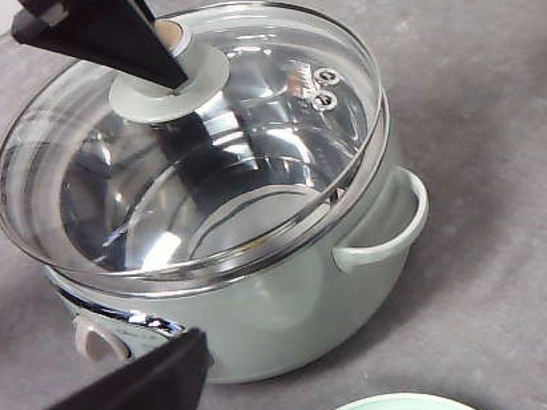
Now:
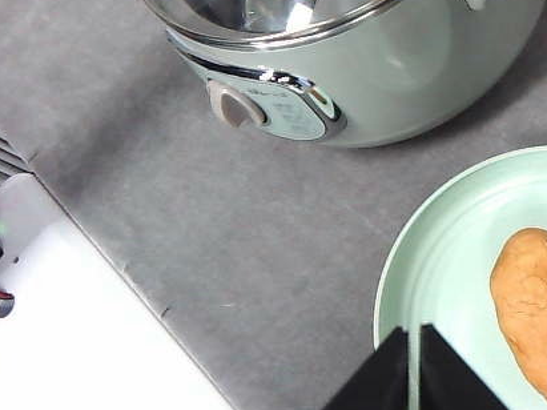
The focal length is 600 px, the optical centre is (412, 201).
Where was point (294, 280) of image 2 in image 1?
out of view
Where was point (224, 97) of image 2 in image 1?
[90, 334]
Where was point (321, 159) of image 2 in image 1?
hidden
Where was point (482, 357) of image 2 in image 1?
out of view
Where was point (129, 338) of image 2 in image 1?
out of view
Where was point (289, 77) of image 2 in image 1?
[160, 322]
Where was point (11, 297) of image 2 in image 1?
out of view
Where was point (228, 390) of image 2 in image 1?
out of view
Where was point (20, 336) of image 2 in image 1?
out of view
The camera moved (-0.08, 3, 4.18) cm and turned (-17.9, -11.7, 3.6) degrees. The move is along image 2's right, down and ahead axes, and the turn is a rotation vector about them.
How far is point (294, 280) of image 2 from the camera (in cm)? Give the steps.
Same point in image 1: out of view, so can't triangulate
Depth by eye ≈ 40.7 cm
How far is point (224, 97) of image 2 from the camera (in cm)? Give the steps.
Same point in image 1: (90, 334)
Lens distortion: small
Corrected for the turn = (90, 334) rotated by (17.9, 11.7, -3.6) degrees = (242, 155)
Shift in y = 155 − 97 = 58 px
Pixels from centre = 155 − 201 = -46 px
Depth = (focal length × move down − pixels from centre × move ahead) ÷ shift = (600 × 3 − (-46) × 4.18) ÷ 58 = (1800 − (-192.28)) ÷ 58 = 1992.28 ÷ 58 = 34.3 cm
